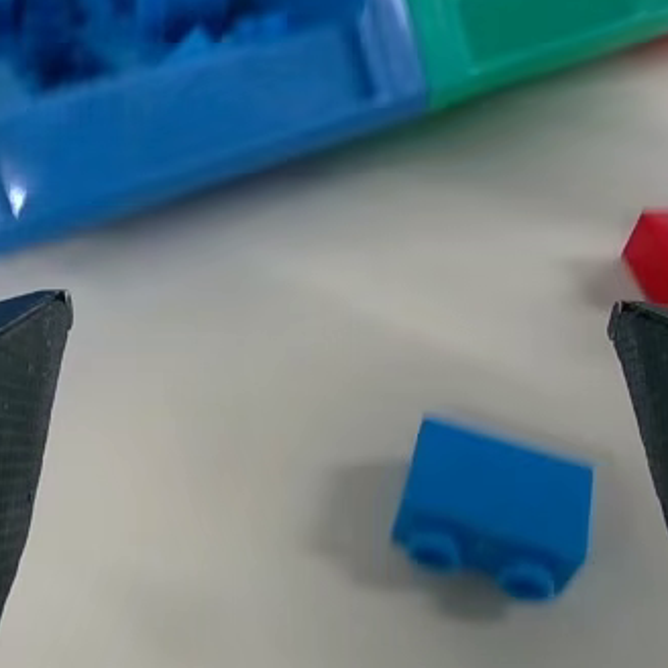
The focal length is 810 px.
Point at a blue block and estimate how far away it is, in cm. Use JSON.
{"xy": [491, 508], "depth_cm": 13.5}
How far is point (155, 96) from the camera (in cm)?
17.7
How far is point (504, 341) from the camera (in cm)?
18.1
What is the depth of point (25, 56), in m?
0.24
